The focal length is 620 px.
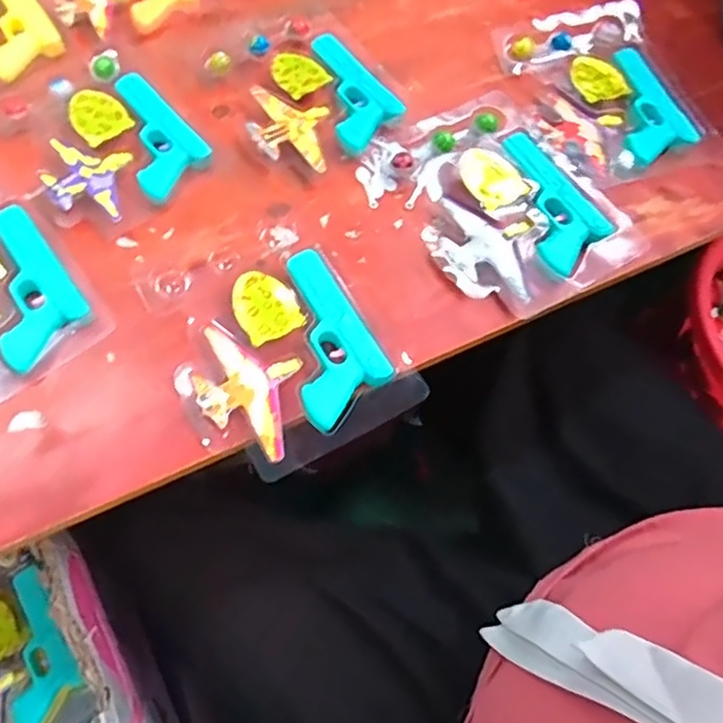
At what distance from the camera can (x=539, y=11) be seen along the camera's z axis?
0.567 metres

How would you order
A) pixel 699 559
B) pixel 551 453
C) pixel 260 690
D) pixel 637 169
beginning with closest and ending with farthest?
pixel 699 559 → pixel 260 690 → pixel 637 169 → pixel 551 453

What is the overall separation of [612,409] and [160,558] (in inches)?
15.58

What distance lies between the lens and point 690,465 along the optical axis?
1.702ft

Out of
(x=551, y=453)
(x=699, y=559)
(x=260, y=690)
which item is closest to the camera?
(x=699, y=559)

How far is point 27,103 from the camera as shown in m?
0.449

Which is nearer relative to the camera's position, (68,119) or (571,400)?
(68,119)

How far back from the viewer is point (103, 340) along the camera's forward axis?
15.44 inches

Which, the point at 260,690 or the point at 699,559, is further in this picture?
the point at 260,690

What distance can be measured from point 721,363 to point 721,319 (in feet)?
0.366

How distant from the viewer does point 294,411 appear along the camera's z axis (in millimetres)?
379

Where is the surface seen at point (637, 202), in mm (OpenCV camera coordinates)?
(209, -124, 496)

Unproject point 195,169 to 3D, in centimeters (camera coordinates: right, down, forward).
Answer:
(-12.8, -14.7, 45.6)

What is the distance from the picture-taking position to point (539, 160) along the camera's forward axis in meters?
0.480

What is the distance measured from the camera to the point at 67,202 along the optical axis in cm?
41.7

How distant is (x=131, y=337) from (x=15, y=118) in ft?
0.696

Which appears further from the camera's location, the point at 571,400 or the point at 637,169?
the point at 571,400

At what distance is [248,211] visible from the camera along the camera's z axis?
1.486 ft

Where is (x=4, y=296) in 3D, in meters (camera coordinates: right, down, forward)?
(-0.235, -0.043, 0.383)

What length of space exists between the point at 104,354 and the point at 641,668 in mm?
336

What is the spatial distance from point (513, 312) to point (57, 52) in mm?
424

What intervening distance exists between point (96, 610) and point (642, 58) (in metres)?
0.650

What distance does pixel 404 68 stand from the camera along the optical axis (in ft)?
1.747
